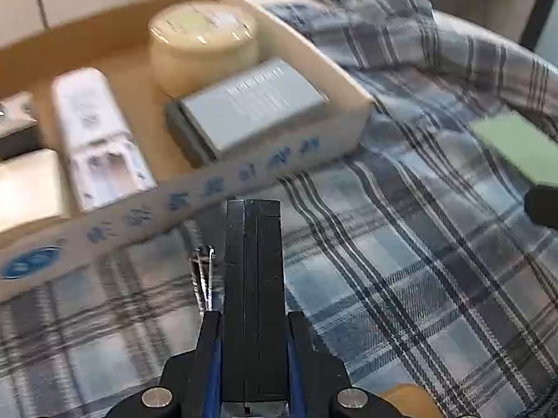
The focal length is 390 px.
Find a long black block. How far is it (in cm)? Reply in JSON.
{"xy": [252, 302], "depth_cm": 10.7}
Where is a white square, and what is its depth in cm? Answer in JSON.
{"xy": [20, 194], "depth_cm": 17.1}
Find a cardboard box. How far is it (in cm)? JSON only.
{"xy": [152, 225], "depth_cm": 17.7}
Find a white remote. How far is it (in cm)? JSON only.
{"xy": [98, 133], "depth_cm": 20.5}
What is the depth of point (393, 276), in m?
0.183
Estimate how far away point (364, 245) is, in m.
0.194
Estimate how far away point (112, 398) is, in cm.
14.1
